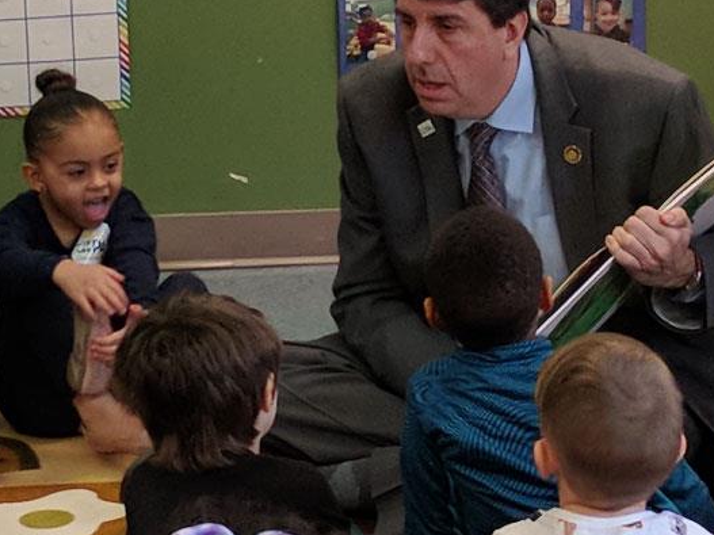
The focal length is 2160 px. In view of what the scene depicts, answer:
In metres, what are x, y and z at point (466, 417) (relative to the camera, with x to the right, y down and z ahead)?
(0.13, 0.17, 2.50)

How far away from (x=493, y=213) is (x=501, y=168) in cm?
63

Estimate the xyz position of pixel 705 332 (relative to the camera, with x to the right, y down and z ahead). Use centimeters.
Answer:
(50, 9, 318)

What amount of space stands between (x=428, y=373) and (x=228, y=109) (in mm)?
2020

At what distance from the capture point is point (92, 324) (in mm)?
3508

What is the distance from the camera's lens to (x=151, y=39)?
4464mm

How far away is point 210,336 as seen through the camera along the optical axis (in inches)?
98.7

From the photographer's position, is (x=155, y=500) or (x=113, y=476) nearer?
(x=155, y=500)

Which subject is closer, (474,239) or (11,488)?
(474,239)

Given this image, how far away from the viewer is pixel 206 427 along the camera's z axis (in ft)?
8.15

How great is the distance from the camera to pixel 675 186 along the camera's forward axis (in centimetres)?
318

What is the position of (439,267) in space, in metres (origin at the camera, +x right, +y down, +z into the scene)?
(0.10, 0.00, 2.53)

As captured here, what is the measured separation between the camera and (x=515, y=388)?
2506 millimetres

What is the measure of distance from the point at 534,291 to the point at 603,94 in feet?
2.38

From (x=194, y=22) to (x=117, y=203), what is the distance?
0.91 metres

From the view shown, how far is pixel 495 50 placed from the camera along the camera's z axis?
121 inches

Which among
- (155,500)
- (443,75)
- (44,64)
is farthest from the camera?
(44,64)

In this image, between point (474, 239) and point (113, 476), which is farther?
point (113, 476)

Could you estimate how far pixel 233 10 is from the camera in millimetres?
4458

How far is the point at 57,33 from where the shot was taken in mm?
4442

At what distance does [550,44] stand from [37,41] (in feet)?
5.11

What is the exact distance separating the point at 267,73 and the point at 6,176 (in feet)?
1.93

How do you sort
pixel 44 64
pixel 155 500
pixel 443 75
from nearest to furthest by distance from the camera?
pixel 155 500, pixel 443 75, pixel 44 64
